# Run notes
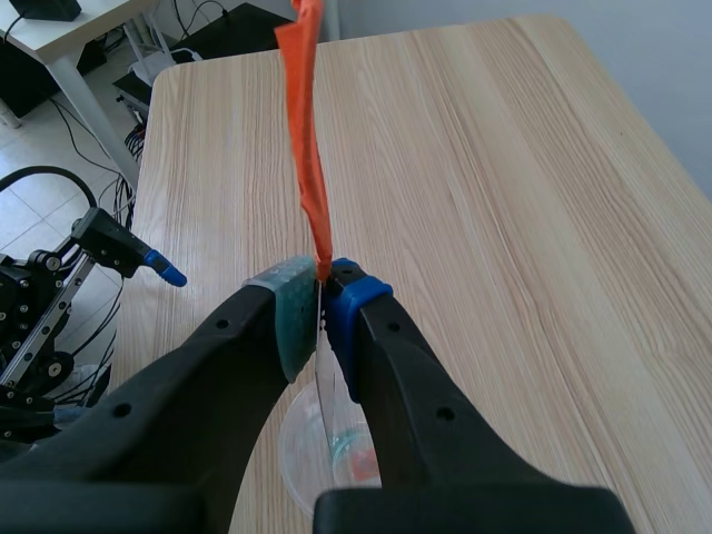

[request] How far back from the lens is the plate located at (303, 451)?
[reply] about 277 millimeters
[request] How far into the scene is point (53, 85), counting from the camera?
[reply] about 1767 millimeters
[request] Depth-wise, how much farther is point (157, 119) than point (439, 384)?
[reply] about 491 millimeters
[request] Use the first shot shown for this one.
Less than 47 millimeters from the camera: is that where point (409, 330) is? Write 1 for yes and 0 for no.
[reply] 0
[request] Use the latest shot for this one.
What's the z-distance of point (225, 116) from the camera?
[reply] about 561 millimeters
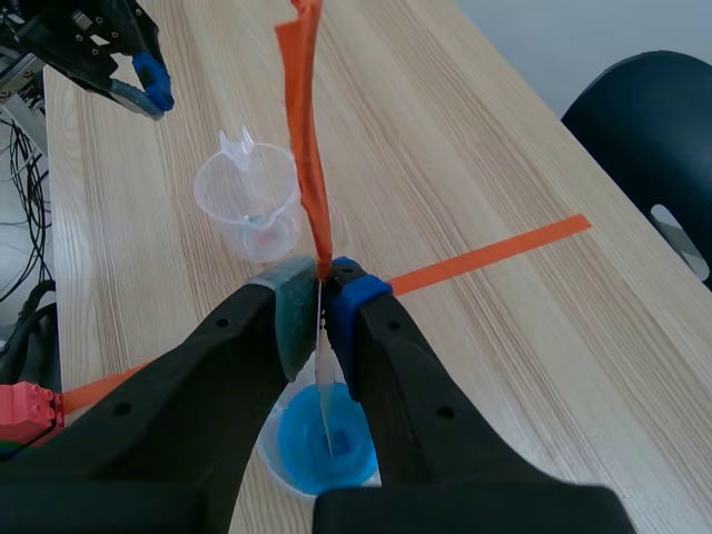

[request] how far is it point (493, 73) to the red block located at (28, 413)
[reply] about 633 millimeters
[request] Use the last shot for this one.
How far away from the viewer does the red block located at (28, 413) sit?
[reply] about 331 millimeters
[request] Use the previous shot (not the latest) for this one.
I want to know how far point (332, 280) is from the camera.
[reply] about 113 millimeters
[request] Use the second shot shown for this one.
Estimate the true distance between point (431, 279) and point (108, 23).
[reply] about 324 millimeters
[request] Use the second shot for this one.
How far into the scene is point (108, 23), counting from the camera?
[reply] about 269 millimeters
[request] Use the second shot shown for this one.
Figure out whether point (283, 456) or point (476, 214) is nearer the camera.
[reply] point (283, 456)
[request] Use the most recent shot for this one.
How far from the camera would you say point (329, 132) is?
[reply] about 539 millimeters
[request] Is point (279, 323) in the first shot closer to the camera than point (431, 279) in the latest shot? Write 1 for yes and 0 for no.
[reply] 1
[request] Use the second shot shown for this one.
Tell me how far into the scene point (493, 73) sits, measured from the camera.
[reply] about 592 millimeters
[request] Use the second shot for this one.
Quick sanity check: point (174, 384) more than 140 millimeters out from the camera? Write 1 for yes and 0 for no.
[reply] 0
